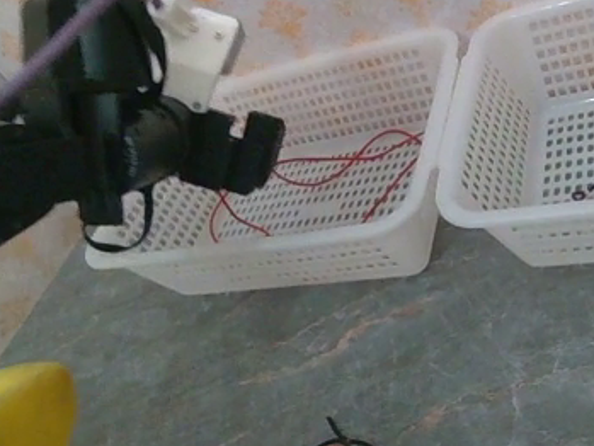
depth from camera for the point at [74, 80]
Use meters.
0.387 m

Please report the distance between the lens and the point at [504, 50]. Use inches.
23.0 in

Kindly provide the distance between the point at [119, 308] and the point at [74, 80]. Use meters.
0.418 m

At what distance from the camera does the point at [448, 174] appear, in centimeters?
48.1 cm

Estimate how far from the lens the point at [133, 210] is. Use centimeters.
70.7 cm

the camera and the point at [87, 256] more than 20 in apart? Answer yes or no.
yes

